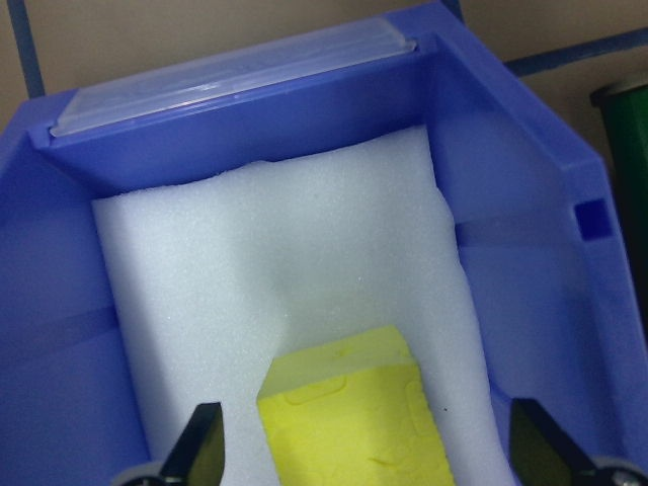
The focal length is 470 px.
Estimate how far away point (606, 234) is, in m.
0.121
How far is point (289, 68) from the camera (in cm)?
19.4
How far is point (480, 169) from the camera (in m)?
0.178
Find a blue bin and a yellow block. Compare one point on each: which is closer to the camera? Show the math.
Blue bin: pixel (524, 187), depth ≈ 14.5 cm
Yellow block: pixel (347, 419), depth ≈ 16.7 cm
Compare the depths: 14.5 < 16.7
Closer: blue bin
